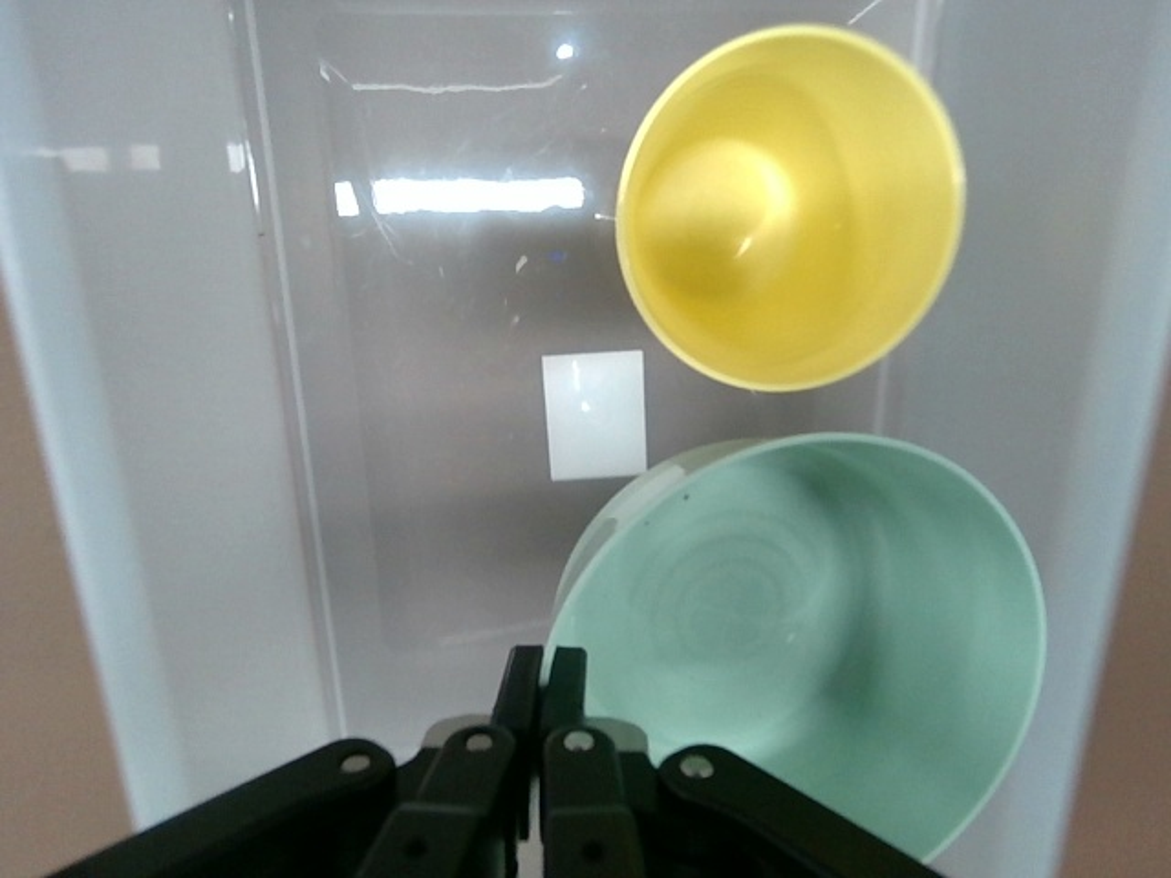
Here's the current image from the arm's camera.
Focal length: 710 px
[request] What would you say the width of the small white label is, in centimetres? No need to be exact. Just the number.
[reply] 4
[request] How far would I have to move to get from the mint-green bowl at (822,621) to the small white label at (599,414) in a straight line, in centimetres? No need to be exact. Just the number.
[reply] 10
[request] Is it the mint-green bowl or the small white label that's farther from the camera?
[reply] small white label
[request] distance from camera to the yellow cup, in centimetres? No need to be exact. Just the number.
[reply] 23
